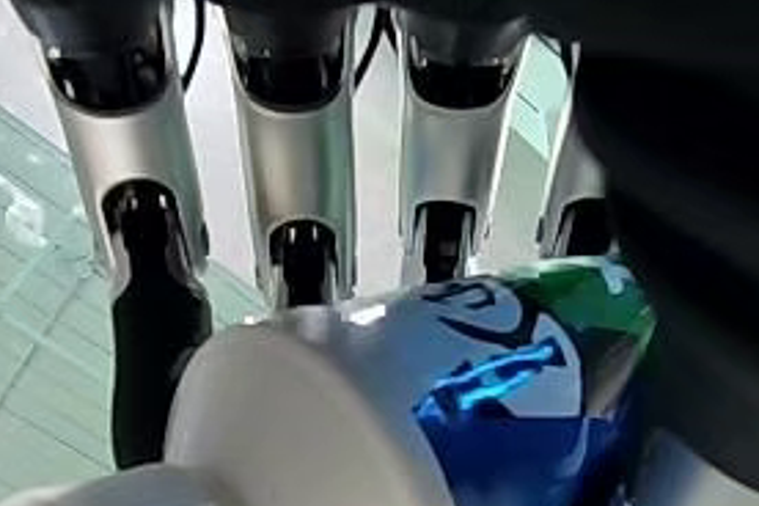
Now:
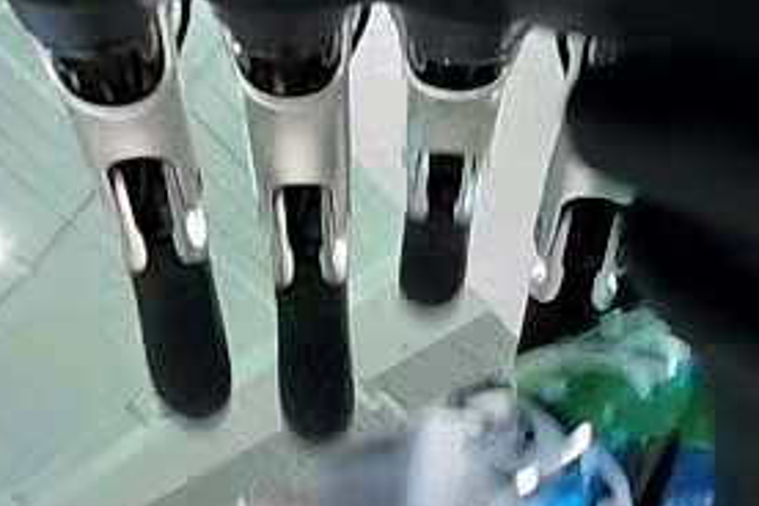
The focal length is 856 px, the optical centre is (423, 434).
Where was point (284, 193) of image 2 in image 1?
moved
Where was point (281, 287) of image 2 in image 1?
moved
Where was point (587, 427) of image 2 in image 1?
moved
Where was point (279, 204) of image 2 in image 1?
moved
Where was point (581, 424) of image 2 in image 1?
moved
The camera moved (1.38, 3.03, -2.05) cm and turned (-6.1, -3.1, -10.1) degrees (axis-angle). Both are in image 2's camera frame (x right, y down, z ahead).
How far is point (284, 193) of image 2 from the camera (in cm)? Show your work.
Same point in image 1: it moved, so can't triangulate
Depth by eye ≈ 15.5 cm
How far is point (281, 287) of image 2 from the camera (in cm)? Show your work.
Same point in image 1: it moved, so can't triangulate
Depth by eye ≈ 16.8 cm
